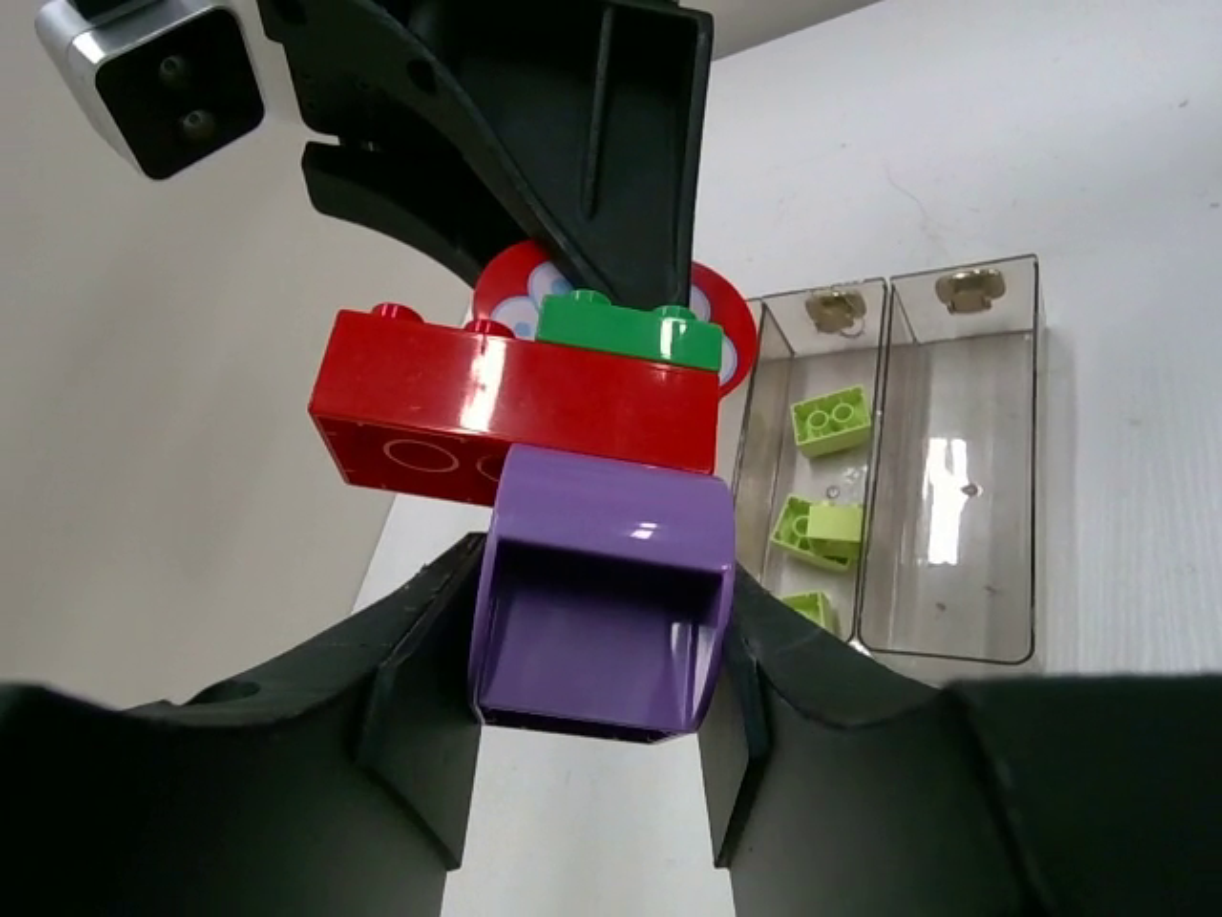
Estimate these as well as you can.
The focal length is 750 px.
When painting this scene from back to front, would the lime-green studded brick at column 829, row 421 be painted before the curved purple brick at column 608, row 554?
Yes.

Suppose the curved purple brick at column 608, row 554 gets packed so it sits right over the lime-green studded brick at column 829, row 421. In the photo, does the curved purple brick at column 608, row 554 move right or left?
Right.

Shove the curved purple brick at column 608, row 554 toward the lime-green studded brick at column 829, row 421: does it go left or right in this picture?
Right.

